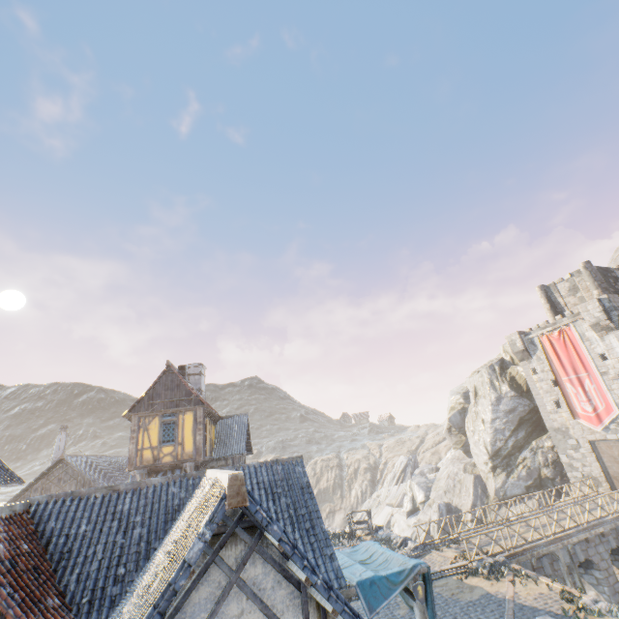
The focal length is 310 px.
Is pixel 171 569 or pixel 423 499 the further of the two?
pixel 423 499

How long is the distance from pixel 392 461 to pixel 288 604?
72.3 metres

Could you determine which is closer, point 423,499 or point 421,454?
point 423,499

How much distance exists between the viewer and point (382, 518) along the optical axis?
4741 centimetres

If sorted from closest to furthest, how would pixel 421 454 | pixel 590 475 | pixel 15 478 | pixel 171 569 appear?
pixel 171 569, pixel 15 478, pixel 590 475, pixel 421 454

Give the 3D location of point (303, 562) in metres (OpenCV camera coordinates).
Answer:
(-0.07, 2.68, 3.28)

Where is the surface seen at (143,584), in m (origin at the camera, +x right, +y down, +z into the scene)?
(-2.52, 4.18, 4.70)

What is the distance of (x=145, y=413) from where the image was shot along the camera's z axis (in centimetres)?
1888

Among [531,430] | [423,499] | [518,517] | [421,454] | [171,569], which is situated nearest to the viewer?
[171,569]

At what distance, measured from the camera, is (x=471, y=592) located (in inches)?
536

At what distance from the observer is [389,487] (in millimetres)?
52906

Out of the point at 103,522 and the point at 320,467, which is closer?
the point at 103,522

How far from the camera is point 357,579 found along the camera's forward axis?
871 centimetres

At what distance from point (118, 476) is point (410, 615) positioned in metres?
27.3

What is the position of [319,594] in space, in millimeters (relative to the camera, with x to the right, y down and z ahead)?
(118, 3307, 3594)

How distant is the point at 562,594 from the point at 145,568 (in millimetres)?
15424

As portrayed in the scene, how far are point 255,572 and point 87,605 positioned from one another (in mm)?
5910

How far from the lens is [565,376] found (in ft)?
92.0

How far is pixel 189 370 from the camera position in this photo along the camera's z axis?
88.3 feet

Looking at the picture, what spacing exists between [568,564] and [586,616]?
9708 mm

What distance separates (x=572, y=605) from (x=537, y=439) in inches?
958

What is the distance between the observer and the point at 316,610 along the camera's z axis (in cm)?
379

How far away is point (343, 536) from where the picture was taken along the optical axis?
24062 millimetres
